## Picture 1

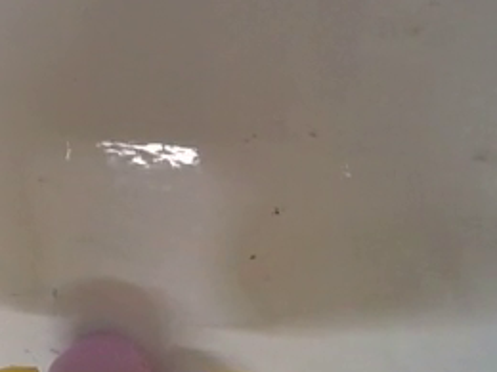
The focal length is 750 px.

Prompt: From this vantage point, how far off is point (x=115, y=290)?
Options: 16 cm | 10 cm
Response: 10 cm

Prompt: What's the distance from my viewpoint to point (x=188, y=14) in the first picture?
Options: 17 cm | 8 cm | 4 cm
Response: 8 cm

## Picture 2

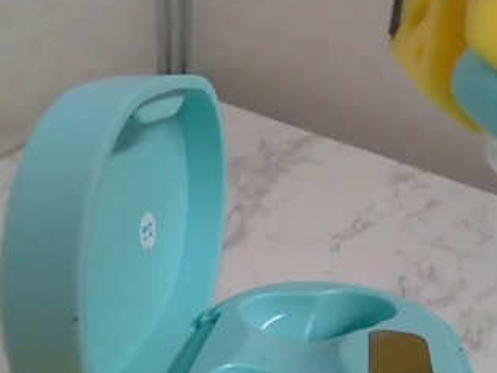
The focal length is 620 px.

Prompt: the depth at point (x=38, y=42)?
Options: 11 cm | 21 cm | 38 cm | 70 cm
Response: 70 cm

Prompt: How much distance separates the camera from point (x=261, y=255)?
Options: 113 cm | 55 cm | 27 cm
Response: 55 cm

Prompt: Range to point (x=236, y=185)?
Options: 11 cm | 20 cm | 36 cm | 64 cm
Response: 64 cm

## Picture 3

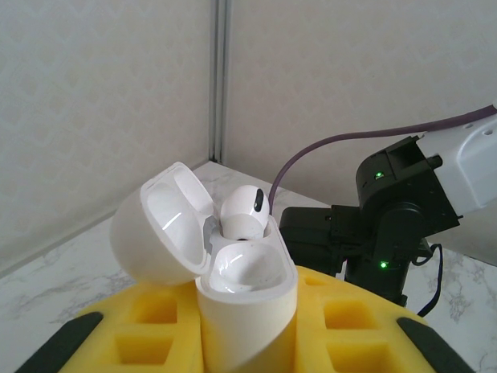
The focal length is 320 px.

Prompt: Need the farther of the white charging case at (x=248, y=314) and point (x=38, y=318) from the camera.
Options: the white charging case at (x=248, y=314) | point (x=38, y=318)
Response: point (x=38, y=318)

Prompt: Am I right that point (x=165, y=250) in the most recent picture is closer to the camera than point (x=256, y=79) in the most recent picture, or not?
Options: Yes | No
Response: Yes

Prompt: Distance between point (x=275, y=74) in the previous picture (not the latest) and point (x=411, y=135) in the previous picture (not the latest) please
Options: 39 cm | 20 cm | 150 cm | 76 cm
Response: 20 cm

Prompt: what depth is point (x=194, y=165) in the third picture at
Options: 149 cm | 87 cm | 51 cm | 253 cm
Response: 87 cm

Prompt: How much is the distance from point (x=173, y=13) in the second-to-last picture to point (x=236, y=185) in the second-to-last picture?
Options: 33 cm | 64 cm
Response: 33 cm

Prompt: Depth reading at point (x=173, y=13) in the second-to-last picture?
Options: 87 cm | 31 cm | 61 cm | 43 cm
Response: 87 cm

